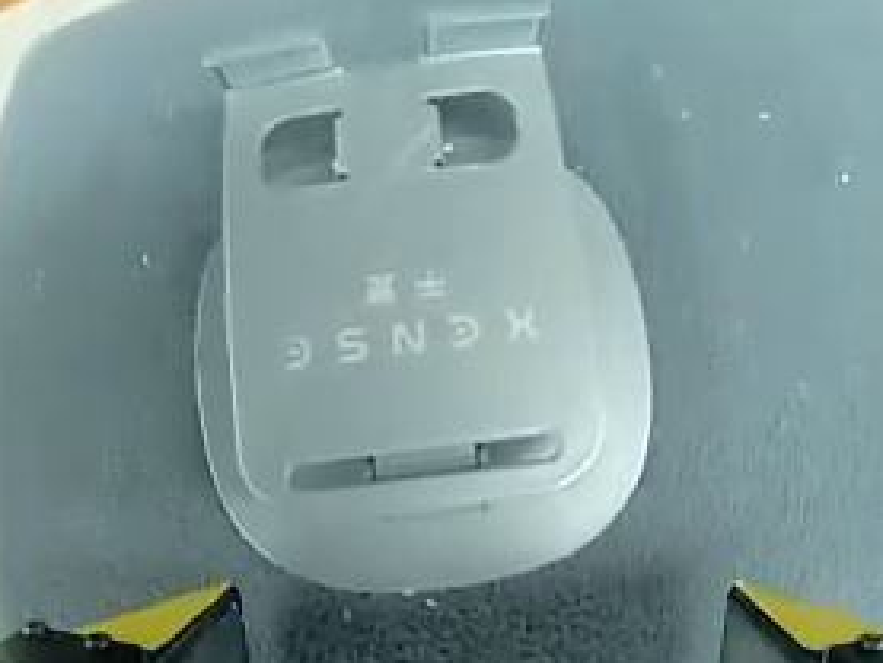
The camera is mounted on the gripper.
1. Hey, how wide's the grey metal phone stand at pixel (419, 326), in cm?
8.8 cm
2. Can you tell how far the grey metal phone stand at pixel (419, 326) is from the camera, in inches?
4.2 in
